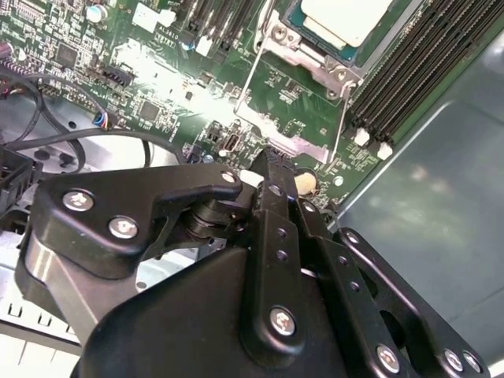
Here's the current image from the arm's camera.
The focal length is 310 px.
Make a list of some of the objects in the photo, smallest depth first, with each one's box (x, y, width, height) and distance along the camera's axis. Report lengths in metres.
- black plastic connector: [0, 149, 43, 67], 0.174 m
- black memory slot: [220, 0, 37, 51], 0.179 m
- black memory slot: [380, 0, 124, 135], 0.180 m
- black memory slot: [357, 2, 107, 121], 0.183 m
- black memory slot: [374, 3, 111, 132], 0.185 m
- black memory slot: [366, 0, 110, 132], 0.188 m
- black memory slot: [352, 0, 103, 115], 0.188 m
- black cable: [0, 66, 43, 76], 0.194 m
- black cable: [23, 73, 83, 40], 0.200 m
- green circuit board: [0, 0, 380, 207], 0.207 m
- black cable: [42, 98, 44, 75], 0.215 m
- black cable: [142, 140, 9, 28], 0.233 m

